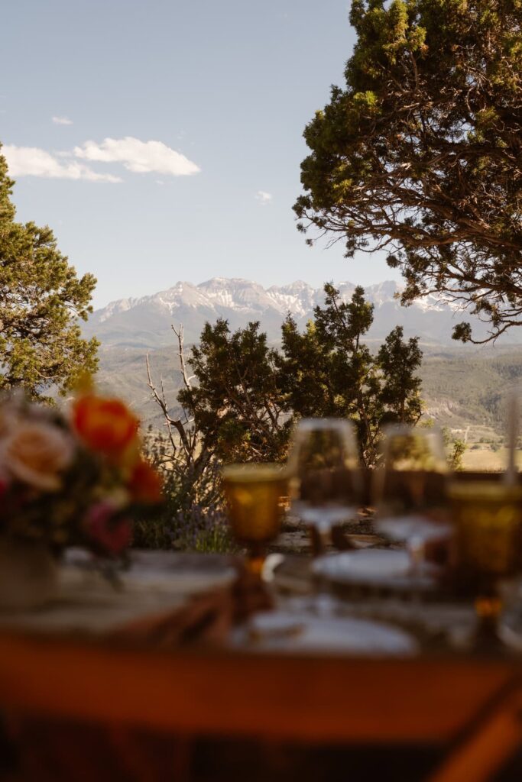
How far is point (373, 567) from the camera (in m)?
1.298
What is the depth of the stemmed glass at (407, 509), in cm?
127.4
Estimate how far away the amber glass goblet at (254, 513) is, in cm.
126.8
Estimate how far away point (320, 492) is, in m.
1.358
